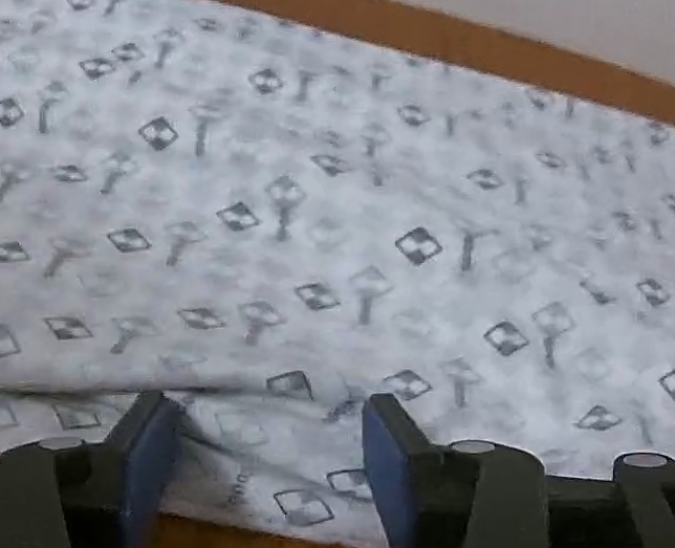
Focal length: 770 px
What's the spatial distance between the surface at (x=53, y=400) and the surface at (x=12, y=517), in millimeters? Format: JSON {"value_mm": 91}
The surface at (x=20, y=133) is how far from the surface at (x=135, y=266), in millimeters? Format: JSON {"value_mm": 63}
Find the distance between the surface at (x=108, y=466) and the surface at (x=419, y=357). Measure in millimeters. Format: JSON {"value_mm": 100}
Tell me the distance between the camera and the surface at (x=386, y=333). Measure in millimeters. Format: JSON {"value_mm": 188}
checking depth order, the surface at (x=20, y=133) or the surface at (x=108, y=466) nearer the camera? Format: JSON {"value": "surface at (x=108, y=466)"}
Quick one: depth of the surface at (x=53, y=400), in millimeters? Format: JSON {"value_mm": 163}
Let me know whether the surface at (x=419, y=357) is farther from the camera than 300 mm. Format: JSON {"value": false}
